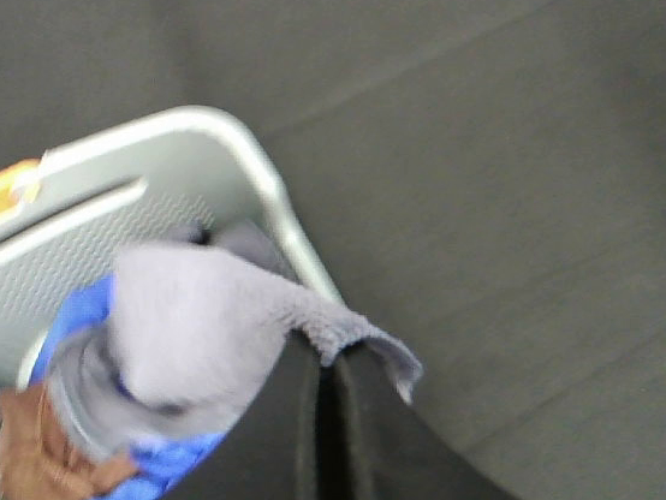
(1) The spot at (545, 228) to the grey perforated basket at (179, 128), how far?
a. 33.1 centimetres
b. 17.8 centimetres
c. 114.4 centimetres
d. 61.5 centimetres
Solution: a.
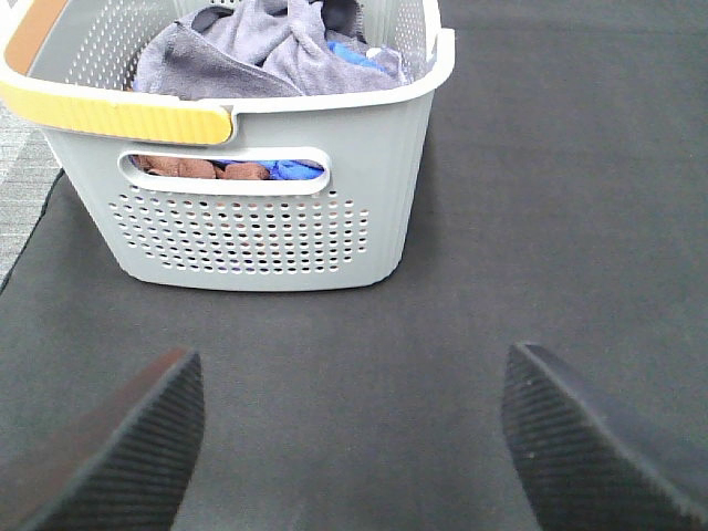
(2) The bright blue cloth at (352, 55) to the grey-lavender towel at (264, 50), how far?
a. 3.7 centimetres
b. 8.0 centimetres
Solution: b.
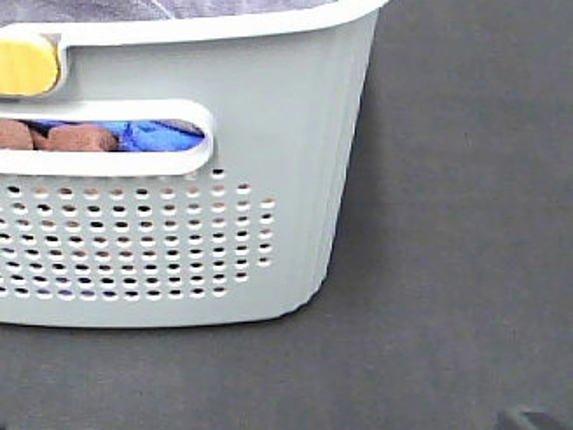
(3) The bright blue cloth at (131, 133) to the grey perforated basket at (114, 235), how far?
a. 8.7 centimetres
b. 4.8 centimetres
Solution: a.
